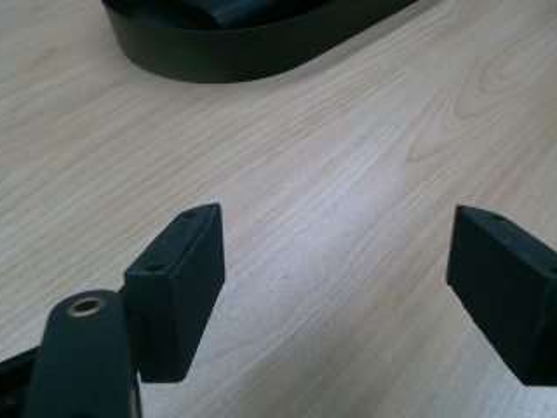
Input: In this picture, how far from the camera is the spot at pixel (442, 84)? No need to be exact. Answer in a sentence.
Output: The image puts the spot at pixel (442, 84) at a depth of 21 cm.
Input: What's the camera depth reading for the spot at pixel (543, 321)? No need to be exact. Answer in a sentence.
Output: Looking through the camera, the spot at pixel (543, 321) is about 6 cm away.
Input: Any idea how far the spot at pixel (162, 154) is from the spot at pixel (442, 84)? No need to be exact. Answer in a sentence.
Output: distance from the spot at pixel (162, 154) to the spot at pixel (442, 84) is roughly 16 cm
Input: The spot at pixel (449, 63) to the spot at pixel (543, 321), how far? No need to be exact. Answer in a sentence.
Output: Going straight from the spot at pixel (449, 63) to the spot at pixel (543, 321) covers 20 cm.
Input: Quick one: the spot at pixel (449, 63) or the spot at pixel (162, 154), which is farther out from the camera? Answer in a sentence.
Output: Looking at the spot at pixel (162, 154) and the spot at pixel (449, 63), the one further back is the spot at pixel (449, 63).
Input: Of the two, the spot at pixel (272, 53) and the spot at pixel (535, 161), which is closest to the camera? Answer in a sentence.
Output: Out of the spot at pixel (272, 53) and the spot at pixel (535, 161), closest to the camera is the spot at pixel (535, 161).
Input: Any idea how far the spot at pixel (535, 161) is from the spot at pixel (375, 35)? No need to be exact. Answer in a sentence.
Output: A straight line from the spot at pixel (535, 161) to the spot at pixel (375, 35) would be 13 cm long.
